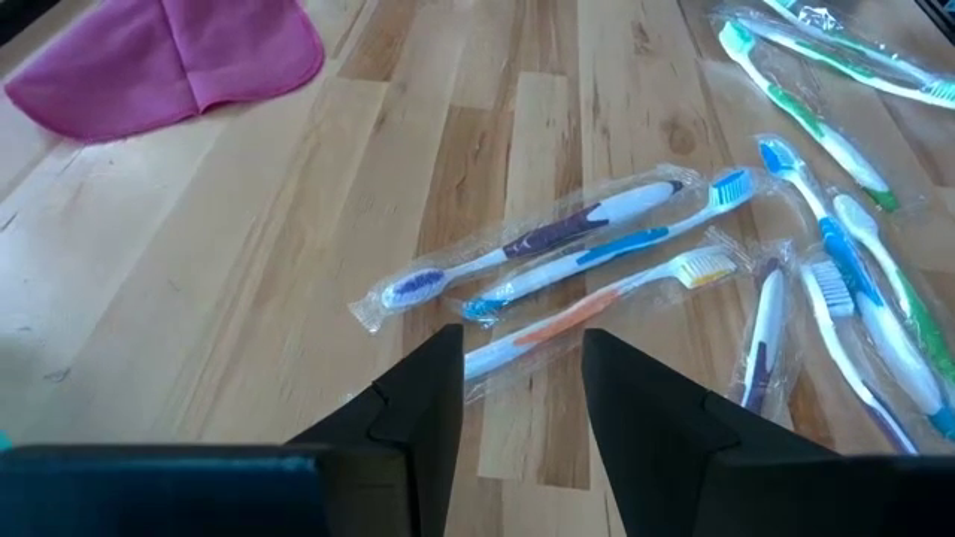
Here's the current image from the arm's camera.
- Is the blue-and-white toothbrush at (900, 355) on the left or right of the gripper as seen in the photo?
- The blue-and-white toothbrush at (900, 355)? right.
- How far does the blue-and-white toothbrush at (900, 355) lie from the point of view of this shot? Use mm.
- Looks like 213 mm.
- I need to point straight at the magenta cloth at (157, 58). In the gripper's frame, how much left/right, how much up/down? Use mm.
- The gripper should go 230 mm to the left and 81 mm up.
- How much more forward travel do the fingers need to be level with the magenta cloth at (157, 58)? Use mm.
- Approximately 256 mm.
